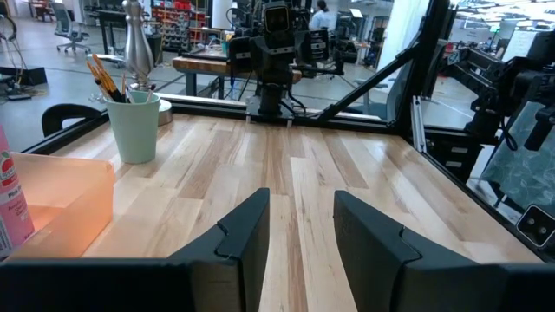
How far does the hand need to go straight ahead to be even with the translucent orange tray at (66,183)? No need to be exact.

The translucent orange tray at (66,183) is 22 cm ahead.

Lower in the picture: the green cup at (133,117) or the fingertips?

The fingertips are lower in the picture.

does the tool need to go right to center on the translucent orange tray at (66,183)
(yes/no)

no

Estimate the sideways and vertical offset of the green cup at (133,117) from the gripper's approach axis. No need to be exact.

The alignment correction needed for the green cup at (133,117) in the gripper frame is 24 cm left and 3 cm down.

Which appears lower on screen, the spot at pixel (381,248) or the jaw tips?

In the picture, the spot at pixel (381,248) appears lower than the jaw tips.

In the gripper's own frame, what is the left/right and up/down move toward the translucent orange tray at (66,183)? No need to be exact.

To center the translucent orange tray at (66,183) on the tool axis, the gripper moves 27 cm left and 9 cm down.

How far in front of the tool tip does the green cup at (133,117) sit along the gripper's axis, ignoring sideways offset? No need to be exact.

33 cm more.

